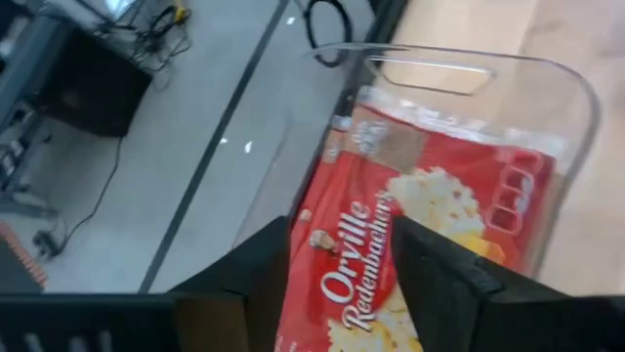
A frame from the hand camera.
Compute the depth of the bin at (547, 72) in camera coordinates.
The bin at (547, 72) sits about 0.24 m away.
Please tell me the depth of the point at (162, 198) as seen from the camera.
Roughly 1.65 m.
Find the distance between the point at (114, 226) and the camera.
Around 1.76 m.
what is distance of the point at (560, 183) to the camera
0.21 m.
